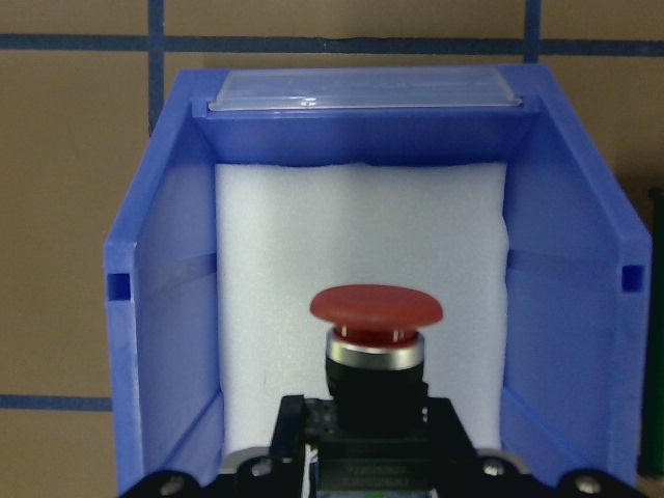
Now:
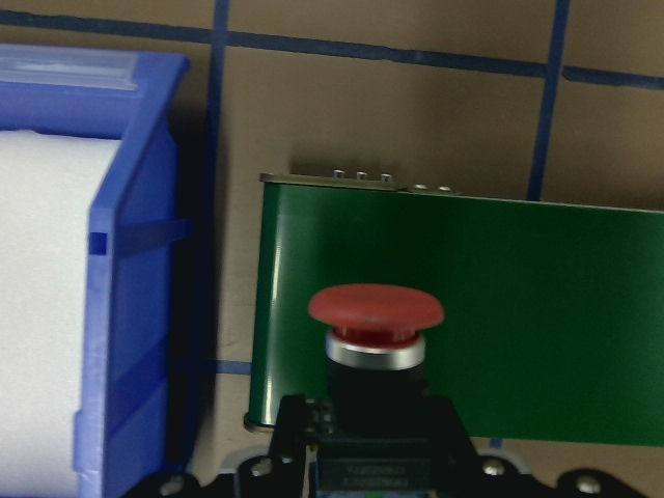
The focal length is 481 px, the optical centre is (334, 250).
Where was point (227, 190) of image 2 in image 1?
hidden
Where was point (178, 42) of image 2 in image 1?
[487, 55]
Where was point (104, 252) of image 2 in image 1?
[637, 289]
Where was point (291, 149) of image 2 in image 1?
[615, 161]
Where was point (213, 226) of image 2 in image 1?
hidden
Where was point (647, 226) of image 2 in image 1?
out of view
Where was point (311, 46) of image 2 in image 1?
[631, 47]
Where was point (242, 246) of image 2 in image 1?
hidden
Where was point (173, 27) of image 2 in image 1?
[481, 40]
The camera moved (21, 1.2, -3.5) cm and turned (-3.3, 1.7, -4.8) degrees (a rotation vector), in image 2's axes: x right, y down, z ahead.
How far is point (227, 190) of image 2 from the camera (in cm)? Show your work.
In image 1: hidden, so can't triangulate
Depth ≈ 35.2 cm
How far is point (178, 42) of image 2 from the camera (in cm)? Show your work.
In image 1: (487, 55)
Lens distortion: small
Without the rotation = (487, 55) rotated by (3.3, -1.7, 4.8) degrees = (492, 37)
Shift in x = 492 - 178 = 314 px
Pixels from centre = 492 - 334 = 158 px
Depth = (focal length · move right - pixels from centre · move ahead) / shift = (481 · 21 - 158 · (-3.5)) / 314 = (10101 - (-553)) / 314 = 10654 / 314 = 33.9 cm
